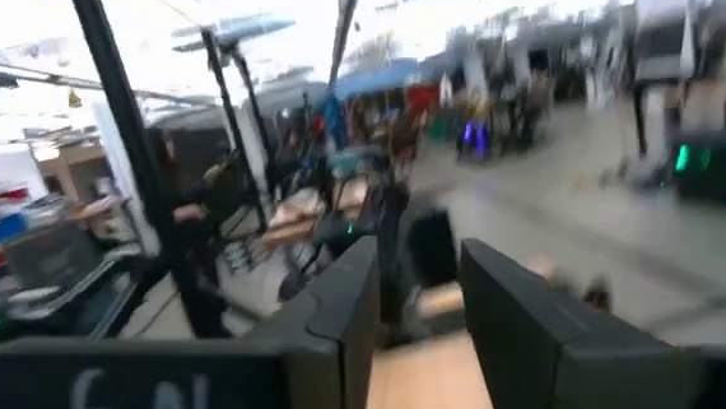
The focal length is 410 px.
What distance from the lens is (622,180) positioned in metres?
3.527

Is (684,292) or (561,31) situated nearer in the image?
(684,292)

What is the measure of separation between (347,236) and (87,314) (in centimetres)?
57.1

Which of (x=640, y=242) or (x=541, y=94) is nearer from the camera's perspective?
(x=640, y=242)

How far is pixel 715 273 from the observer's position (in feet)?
7.340

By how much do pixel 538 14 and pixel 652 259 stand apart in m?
2.925

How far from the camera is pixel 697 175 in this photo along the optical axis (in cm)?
289.3

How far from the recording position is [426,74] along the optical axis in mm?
4460

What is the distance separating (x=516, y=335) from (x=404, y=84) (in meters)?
4.591

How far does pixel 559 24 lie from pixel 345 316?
16.608 ft

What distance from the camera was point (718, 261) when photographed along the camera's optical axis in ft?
7.612

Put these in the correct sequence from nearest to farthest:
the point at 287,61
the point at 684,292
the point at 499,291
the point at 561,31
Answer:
the point at 499,291 → the point at 684,292 → the point at 287,61 → the point at 561,31

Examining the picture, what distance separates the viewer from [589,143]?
4226 mm

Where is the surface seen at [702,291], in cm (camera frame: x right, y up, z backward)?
(176.2, -45.0, -210.9)

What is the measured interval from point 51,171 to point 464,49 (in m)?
3.952

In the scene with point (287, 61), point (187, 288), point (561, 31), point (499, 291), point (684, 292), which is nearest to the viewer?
point (499, 291)

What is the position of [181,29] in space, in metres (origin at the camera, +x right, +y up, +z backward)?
(-1.488, 1.432, -3.394)

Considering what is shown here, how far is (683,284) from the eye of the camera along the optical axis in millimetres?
2202

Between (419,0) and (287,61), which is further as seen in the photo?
(419,0)

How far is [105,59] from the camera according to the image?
633 millimetres

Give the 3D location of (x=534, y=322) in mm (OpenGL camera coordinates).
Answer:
(29, -20, -69)

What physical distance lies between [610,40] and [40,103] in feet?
17.662

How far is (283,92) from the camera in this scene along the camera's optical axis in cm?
371.5
